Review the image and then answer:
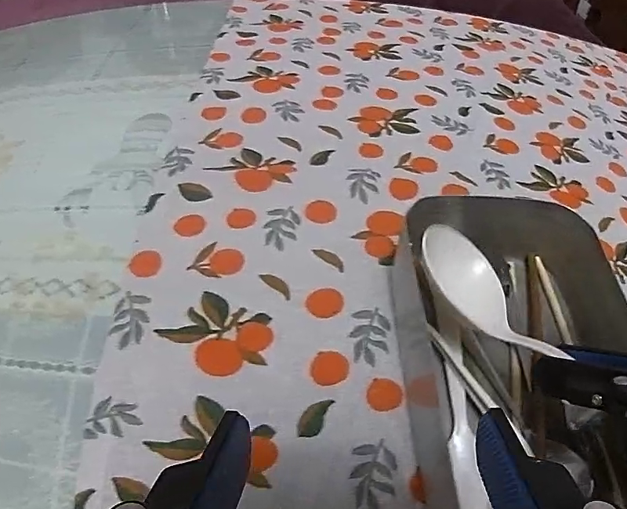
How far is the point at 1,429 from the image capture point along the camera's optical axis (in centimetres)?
22.6

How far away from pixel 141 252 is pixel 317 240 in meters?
0.12

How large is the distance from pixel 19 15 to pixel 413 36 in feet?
3.27

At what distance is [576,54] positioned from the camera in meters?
0.56

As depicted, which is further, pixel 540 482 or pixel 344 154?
pixel 344 154

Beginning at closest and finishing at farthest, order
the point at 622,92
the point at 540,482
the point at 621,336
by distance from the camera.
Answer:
the point at 540,482
the point at 621,336
the point at 622,92

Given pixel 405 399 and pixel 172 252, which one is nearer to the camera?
pixel 405 399

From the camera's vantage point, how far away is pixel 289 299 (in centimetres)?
28.4

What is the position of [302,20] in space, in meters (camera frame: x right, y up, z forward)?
(-0.019, 0.287, 0.543)

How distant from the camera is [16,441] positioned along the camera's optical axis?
0.22m

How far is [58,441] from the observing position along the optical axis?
0.23 meters

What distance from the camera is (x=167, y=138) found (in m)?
0.39

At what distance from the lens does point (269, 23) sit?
1.771ft

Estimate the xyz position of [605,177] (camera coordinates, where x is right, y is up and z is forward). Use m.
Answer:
(0.265, 0.077, 0.381)

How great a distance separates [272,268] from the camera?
29.9 cm

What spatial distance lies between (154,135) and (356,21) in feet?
1.02

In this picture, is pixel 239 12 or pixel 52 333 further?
pixel 239 12

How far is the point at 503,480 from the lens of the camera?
9.1 cm

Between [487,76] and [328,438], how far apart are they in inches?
16.73

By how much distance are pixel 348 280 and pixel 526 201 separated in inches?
4.69

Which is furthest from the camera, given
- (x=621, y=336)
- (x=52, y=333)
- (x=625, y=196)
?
(x=625, y=196)

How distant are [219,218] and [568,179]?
0.29 m

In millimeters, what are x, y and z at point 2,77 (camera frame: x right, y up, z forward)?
(-394, 229, 485)
